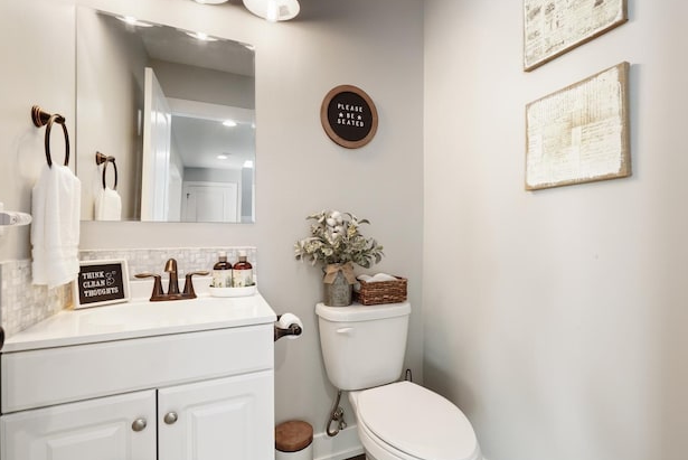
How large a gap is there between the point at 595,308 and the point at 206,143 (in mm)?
1598

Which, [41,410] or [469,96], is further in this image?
[469,96]

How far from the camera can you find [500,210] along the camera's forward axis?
52.6 inches

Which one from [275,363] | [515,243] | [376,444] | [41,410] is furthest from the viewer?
[275,363]

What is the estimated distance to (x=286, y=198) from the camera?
60.5 inches

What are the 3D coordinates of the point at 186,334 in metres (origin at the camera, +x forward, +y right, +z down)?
(0.91, -0.44, 0.29)

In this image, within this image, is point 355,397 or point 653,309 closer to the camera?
point 653,309

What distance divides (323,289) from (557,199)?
1.04 m

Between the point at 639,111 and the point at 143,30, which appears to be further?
the point at 143,30

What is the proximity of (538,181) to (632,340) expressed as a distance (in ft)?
1.84

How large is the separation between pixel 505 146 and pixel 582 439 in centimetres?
106

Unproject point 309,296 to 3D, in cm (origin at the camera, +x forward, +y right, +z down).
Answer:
(157, -17, 32)

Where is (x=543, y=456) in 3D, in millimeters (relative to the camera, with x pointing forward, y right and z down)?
(1148, 716, 812)

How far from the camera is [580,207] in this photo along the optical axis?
1.04m

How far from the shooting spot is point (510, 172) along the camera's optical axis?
129 centimetres

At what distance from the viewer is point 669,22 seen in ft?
2.73

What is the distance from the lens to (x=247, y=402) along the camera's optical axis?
0.98m

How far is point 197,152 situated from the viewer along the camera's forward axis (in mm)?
1429

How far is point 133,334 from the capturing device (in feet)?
2.79

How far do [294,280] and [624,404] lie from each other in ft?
4.09

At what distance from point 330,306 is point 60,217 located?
1.01m

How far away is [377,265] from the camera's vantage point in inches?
67.6

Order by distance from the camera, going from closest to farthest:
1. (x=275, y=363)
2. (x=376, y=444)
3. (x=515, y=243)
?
(x=376, y=444) → (x=515, y=243) → (x=275, y=363)
